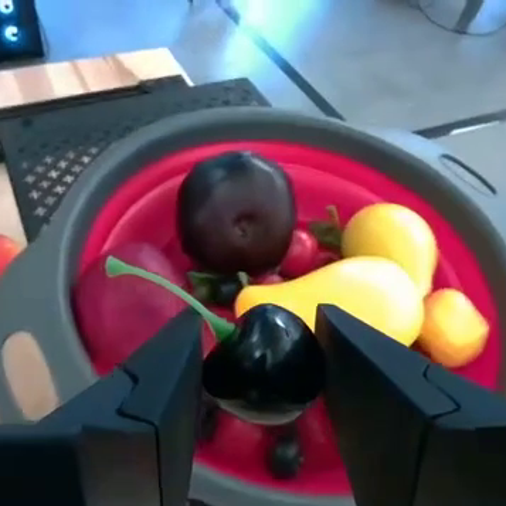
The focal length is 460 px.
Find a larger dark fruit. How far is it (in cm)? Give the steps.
Location: (234, 199)
Endpoints: (236, 152), (236, 272)
Size in the image = 272 − 152 = 120 px
True size ≈ 5.3 cm
Distance from the camera = focal length × true size / size in the image = 460 × 5.3 / 120 = 20.3 cm
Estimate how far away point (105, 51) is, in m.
2.251
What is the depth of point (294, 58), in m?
2.388
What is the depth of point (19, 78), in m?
0.610
